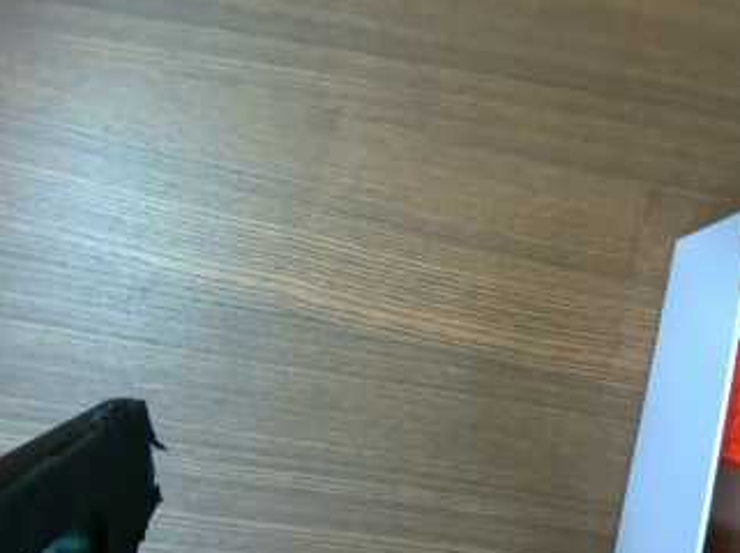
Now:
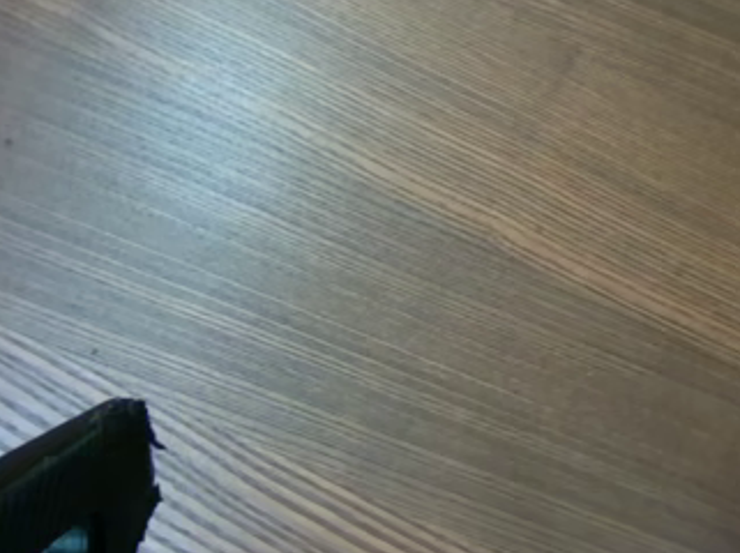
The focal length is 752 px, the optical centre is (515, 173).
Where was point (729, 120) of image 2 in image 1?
[492, 146]
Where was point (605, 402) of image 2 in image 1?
[422, 432]
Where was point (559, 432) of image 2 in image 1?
[383, 472]
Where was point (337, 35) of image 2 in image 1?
[104, 145]
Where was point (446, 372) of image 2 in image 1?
[261, 440]
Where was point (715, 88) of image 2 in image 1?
[474, 119]
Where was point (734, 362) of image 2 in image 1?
[539, 367]
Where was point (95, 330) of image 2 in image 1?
out of view
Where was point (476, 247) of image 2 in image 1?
[271, 314]
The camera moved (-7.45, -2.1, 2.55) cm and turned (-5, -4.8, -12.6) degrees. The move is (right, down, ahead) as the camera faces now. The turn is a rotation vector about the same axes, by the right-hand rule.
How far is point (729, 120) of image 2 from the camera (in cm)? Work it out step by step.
Match in image 1: (492, 146)
Lens distortion: small
Without the rotation = (492, 146) rotated by (5, 4.8, 12.6) degrees = (568, 83)
Disparity in x = 568 - 729 = -161 px
Pixels from centre = 568 - 515 = 53 px
Depth = (focal length * move right - pixels from centre * move ahead) / disparity = (752 * (-7.45) - 53 * 2.55) / (-161) = (-5602.4 - 135.15) / (-161) = -5737.55 / (-161) = 35.6 cm
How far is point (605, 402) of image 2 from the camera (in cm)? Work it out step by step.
Match in image 1: (422, 432)
Lens distortion: small
Without the rotation = (422, 432) rotated by (5, 4.8, 12.6) degrees = (441, 340)
Disparity in x = 441 - 605 = -164 px
Pixels from centre = 441 - 515 = -74 px
Depth = (focal length * move right - pixels from centre * move ahead) / disparity = (752 * (-7.45) - (-74) * 2.55) / (-164) = (-5602.4 - (-188.7)) / (-164) = -5413.7 / (-164) = 33.0 cm
